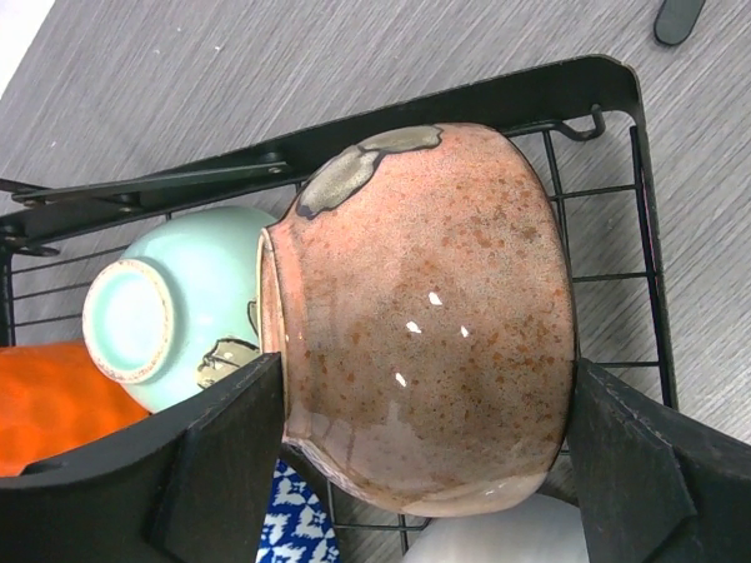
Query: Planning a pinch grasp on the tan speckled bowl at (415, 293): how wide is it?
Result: roughly 3.1 inches
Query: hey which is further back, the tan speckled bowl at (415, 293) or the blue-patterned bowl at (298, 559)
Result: the blue-patterned bowl
